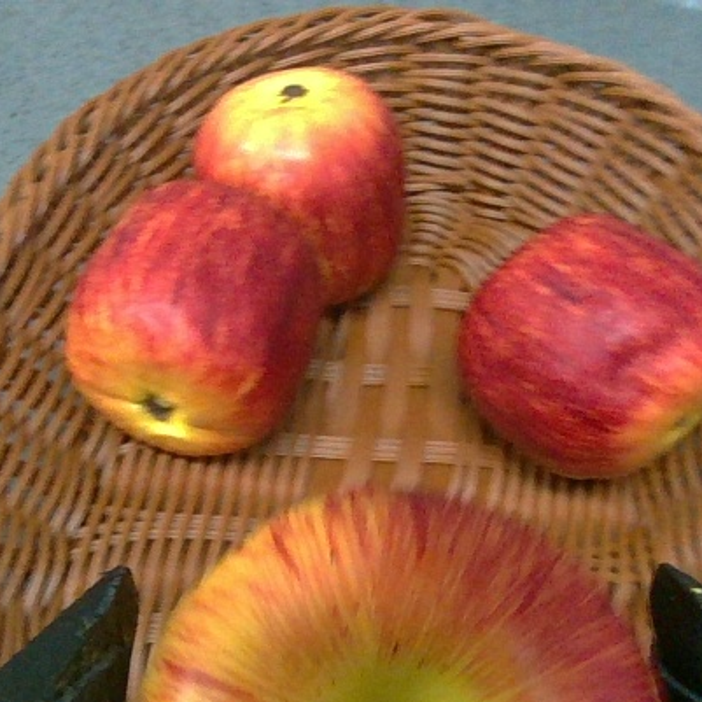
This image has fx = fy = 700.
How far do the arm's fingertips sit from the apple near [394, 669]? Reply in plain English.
Measured at the fingertips, my distance to the apple near [394, 669] is 2.2 cm.
